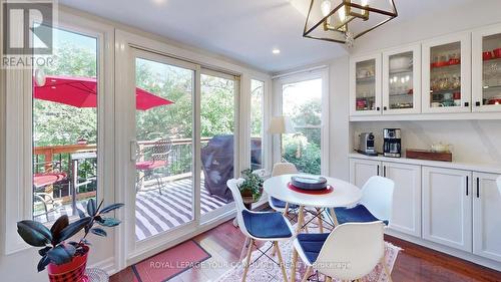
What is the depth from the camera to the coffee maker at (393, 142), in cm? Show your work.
Opposite edges: (392, 128), (391, 157)
Physical size across the line of sight: about 35.6 cm
Size in the image = sqrt((392 - 391)^2 + (157 - 128)^2) = 29 px
Focal length: about 210 px
Depth = focal length * physical size / size in the image = 210 * 35.6 / 29 = 257.8 cm
